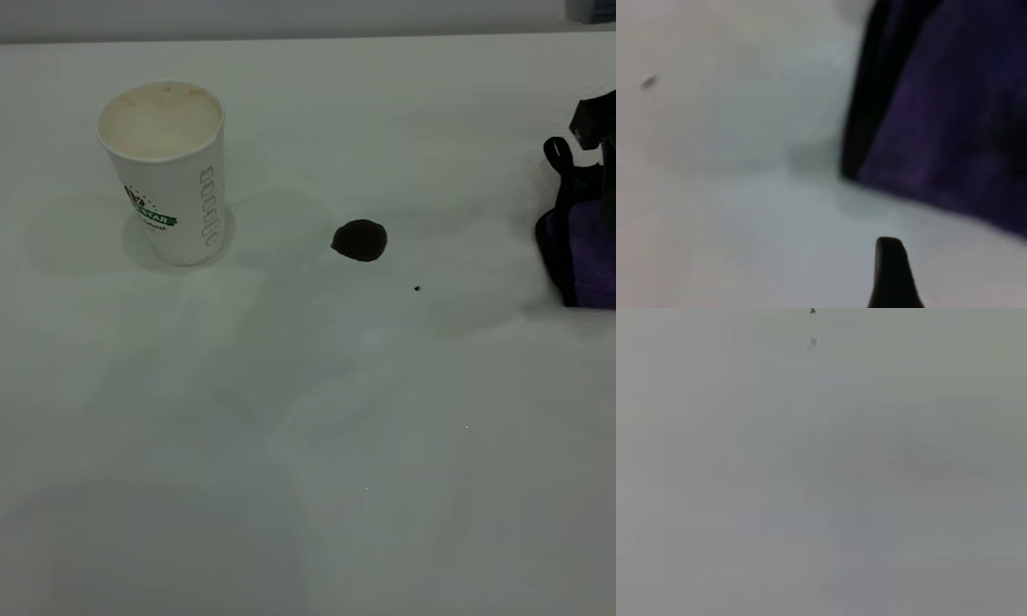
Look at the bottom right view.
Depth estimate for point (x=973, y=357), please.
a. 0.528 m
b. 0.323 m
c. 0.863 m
a

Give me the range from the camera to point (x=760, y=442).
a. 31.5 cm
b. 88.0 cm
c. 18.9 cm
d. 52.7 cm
d

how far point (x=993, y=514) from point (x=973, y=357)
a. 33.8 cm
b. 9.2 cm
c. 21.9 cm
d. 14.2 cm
b

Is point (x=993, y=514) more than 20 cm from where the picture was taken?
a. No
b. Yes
b

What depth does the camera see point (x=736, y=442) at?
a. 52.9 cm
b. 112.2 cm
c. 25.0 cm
a

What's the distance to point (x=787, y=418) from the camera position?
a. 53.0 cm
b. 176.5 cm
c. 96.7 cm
a

